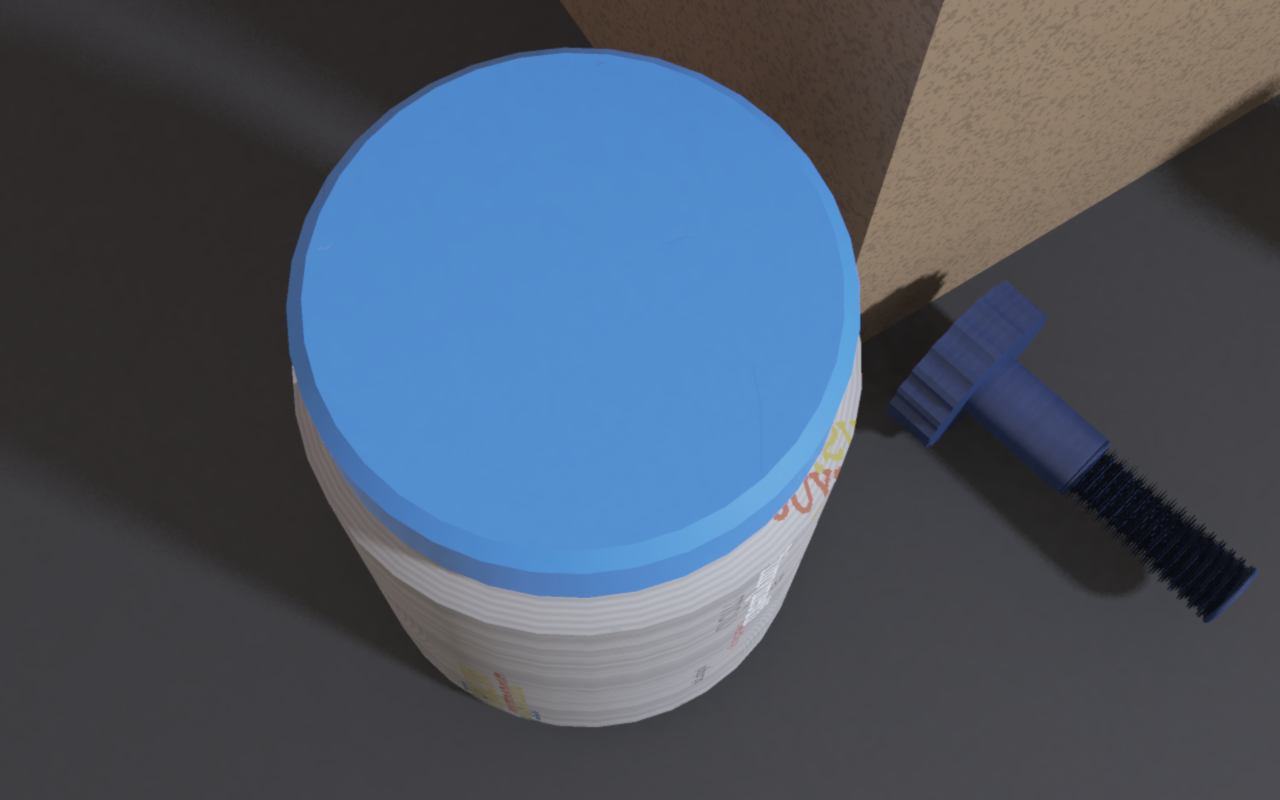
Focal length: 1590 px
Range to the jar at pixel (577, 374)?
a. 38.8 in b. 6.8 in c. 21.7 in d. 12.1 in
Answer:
b
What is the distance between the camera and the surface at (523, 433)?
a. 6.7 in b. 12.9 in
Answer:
a
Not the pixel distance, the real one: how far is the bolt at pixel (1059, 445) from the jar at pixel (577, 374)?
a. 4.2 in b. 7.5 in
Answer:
a
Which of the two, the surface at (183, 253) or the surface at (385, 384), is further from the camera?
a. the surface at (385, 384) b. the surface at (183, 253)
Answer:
b
